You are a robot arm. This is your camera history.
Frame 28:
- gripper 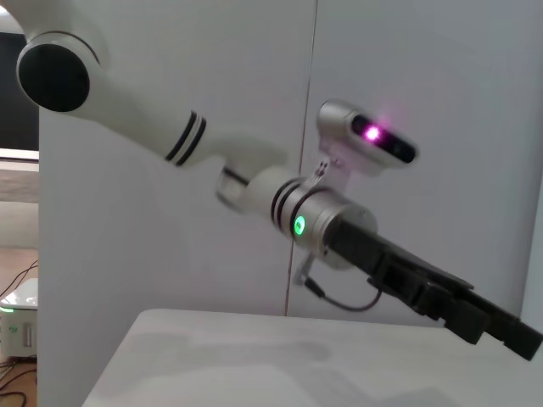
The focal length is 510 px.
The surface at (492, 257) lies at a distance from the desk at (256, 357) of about 16.0 inches.
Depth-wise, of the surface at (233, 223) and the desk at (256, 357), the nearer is the desk at (256, 357).
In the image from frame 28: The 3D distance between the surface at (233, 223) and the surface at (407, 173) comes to 10.6 inches.
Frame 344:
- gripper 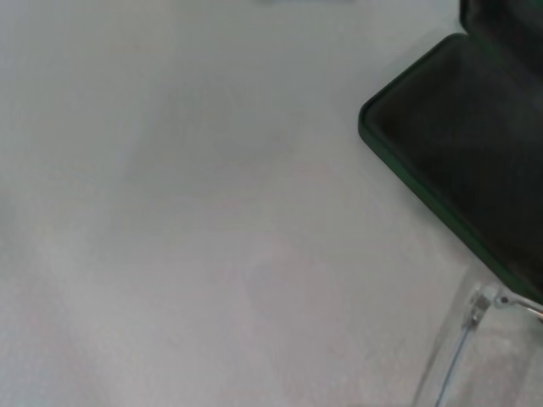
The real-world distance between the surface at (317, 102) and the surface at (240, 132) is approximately 1.6 inches.
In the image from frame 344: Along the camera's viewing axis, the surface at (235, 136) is 10.1 inches out.
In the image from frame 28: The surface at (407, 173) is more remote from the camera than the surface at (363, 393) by 7.0 inches.
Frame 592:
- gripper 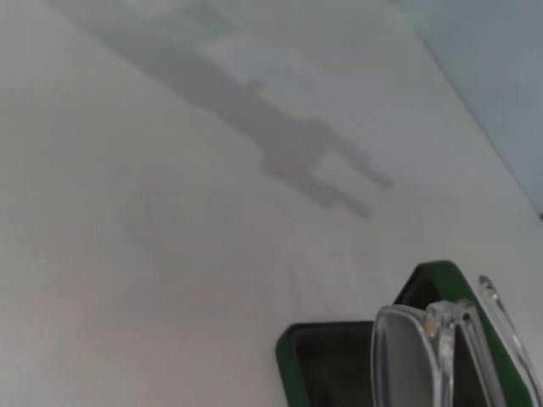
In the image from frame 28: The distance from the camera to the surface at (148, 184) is 29.3 inches.
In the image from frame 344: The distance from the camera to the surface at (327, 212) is 9.5 inches.
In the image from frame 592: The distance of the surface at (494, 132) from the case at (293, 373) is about 15.2 inches.
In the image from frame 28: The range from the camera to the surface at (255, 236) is 30.3 inches.
